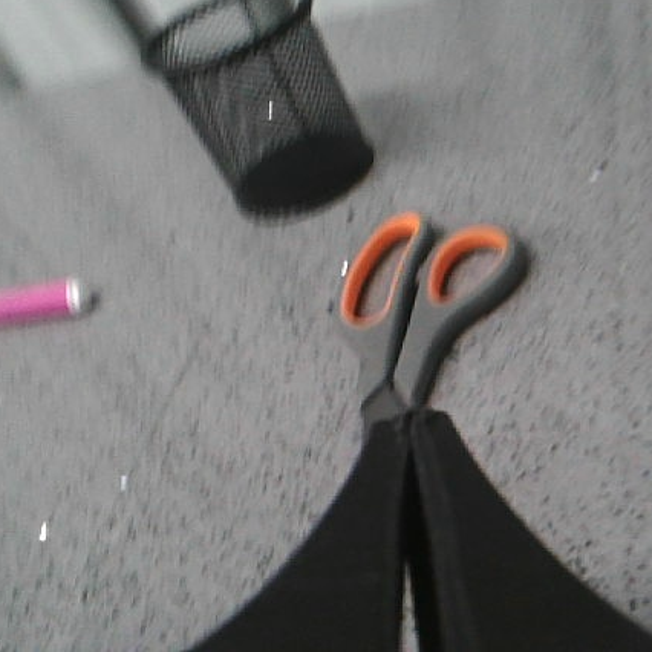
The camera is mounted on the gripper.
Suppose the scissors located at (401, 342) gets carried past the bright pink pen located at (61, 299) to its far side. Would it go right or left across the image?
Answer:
left
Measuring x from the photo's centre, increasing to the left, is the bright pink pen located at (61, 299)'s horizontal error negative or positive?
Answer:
positive
